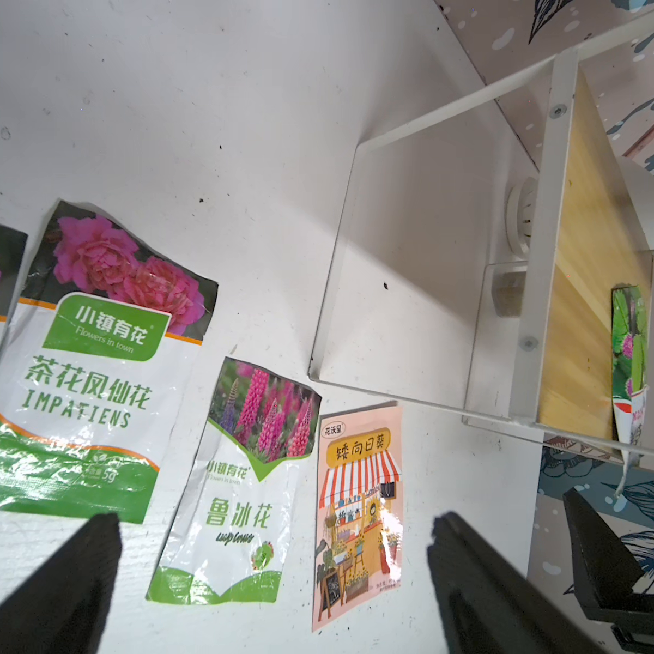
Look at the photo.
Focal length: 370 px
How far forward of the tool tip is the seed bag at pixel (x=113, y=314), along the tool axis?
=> About 12.2 cm, forward only.
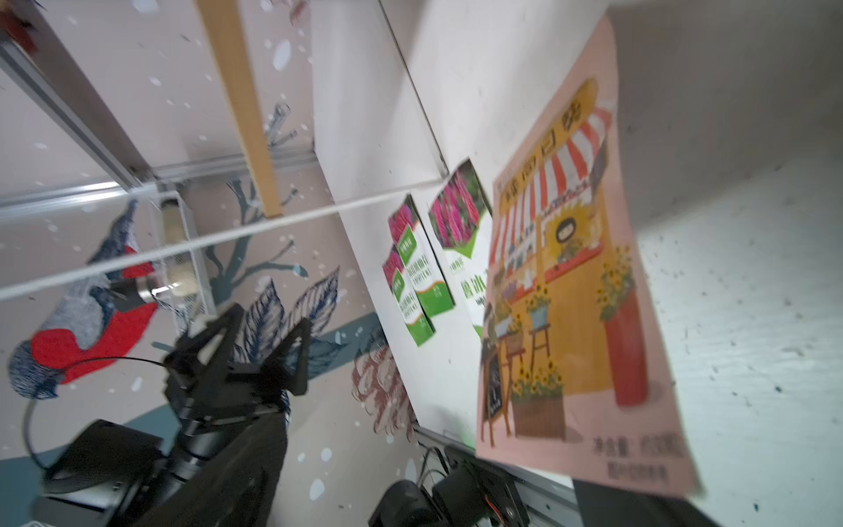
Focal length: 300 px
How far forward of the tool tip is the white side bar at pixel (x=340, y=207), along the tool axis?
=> About 17.0 cm, forward only.
